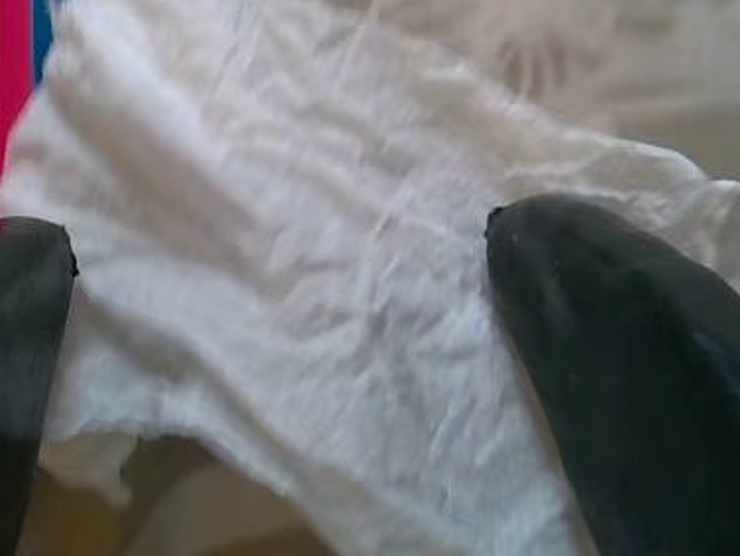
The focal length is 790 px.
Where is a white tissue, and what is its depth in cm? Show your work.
Pixel: (305, 319)
Edge pixels: (278, 494), (450, 55)
Size in pixels = √((450 − 278)² + (494 − 55)²) = 471 px
True size ≈ 6.6 cm
Depth = focal length × true size / size in pixels = 790 × 6.6 / 471 = 11.1 cm
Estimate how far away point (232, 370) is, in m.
0.10
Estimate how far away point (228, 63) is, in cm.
11.6
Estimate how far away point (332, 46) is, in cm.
12.0
